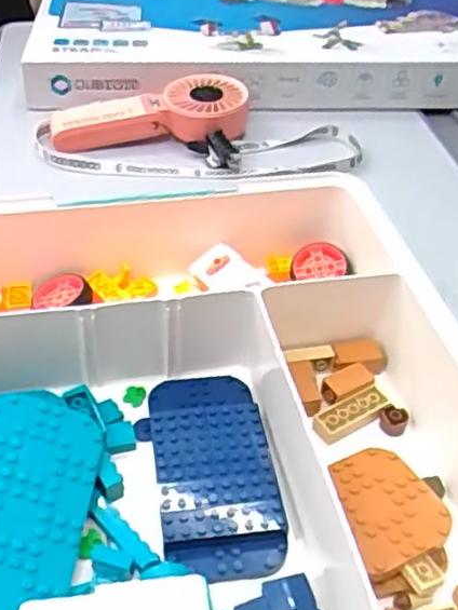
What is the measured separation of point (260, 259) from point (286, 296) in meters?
0.10

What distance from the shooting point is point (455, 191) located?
0.64 m

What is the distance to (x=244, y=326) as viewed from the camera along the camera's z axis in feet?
1.42

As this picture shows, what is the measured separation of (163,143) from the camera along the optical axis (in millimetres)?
654

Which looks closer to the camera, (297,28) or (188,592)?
(188,592)

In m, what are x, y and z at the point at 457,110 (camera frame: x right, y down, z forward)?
(0.236, -0.201, 0.732)

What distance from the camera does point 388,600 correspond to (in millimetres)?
353

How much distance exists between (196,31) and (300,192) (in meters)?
0.32

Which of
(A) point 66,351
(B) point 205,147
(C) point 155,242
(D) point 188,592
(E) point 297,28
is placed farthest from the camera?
(E) point 297,28

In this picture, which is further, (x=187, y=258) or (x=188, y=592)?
(x=187, y=258)

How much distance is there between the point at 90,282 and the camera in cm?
48.9

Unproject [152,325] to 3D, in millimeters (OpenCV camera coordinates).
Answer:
(-45, 12, 417)

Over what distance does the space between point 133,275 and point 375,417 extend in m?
0.20

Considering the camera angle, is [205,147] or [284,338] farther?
[205,147]

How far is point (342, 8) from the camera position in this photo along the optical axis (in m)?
0.80

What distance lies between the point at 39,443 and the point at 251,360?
14.4 centimetres

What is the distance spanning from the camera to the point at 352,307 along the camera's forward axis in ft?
1.46

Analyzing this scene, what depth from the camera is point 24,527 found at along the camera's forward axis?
1.129 ft

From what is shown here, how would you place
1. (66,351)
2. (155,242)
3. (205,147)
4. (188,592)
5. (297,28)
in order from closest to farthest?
(188,592), (66,351), (155,242), (205,147), (297,28)

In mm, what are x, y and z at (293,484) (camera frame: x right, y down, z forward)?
(35, 97, 396)

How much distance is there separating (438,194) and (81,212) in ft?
1.10

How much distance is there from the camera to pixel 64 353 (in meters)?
0.42

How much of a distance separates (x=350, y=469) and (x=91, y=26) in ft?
1.84
